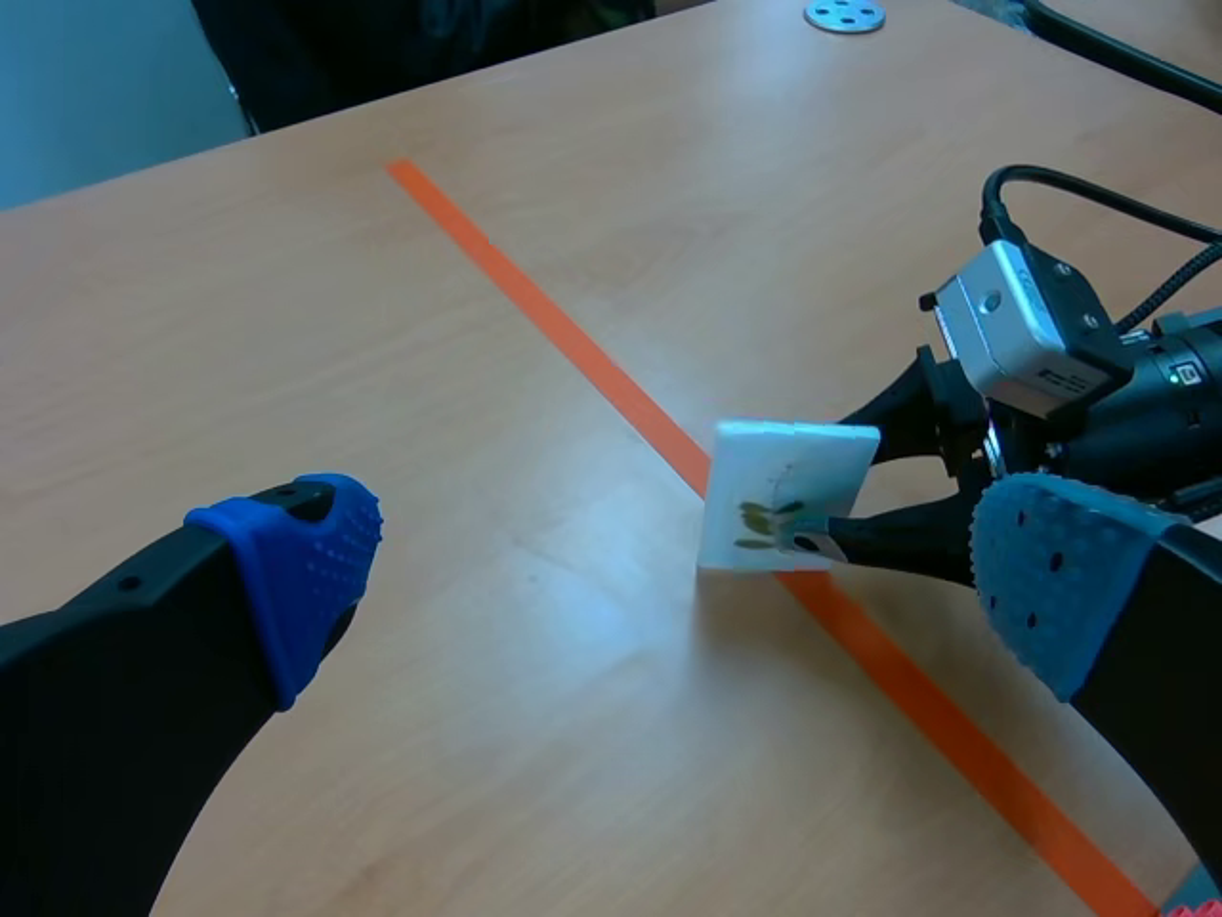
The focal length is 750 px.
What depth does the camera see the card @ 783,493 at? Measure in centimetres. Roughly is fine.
30 cm.
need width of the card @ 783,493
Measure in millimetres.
60 mm
